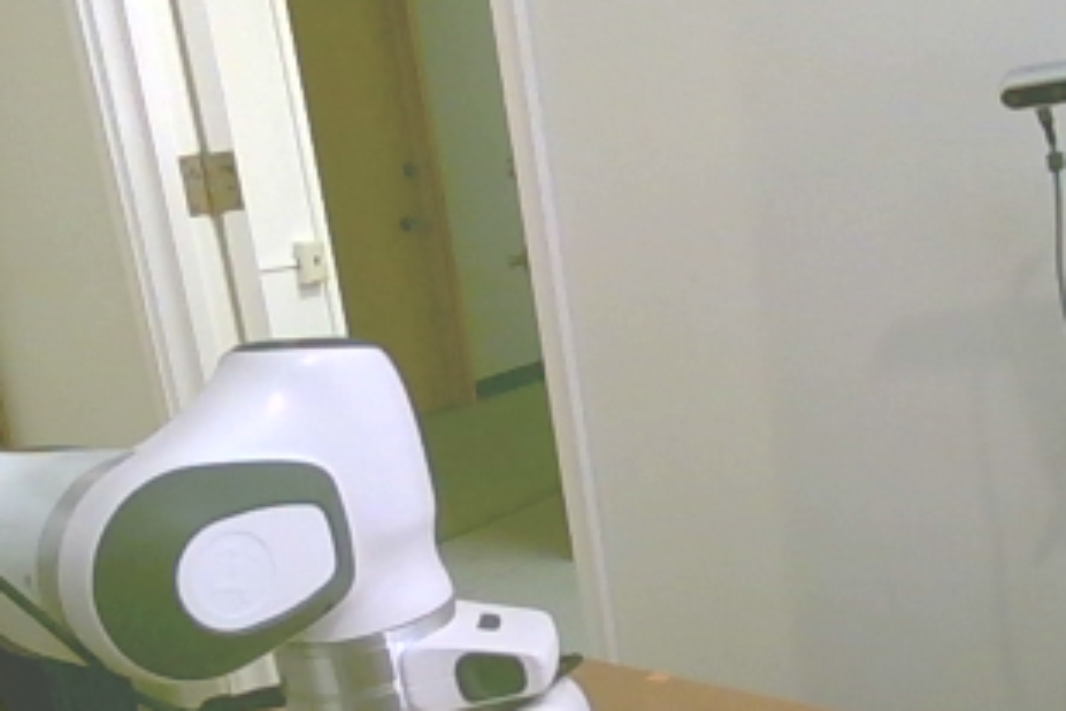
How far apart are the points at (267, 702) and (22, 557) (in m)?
0.137
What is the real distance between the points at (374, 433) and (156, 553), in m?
0.113
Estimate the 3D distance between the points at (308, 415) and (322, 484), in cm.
3.3
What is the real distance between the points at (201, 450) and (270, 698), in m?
0.149
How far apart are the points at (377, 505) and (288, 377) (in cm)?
6.6
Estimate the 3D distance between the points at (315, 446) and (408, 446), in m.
0.047
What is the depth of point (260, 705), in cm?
64.1
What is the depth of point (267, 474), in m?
0.548
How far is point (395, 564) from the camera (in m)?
0.604
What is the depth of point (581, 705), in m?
0.636
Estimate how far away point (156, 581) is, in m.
0.514
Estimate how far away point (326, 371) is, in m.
0.581
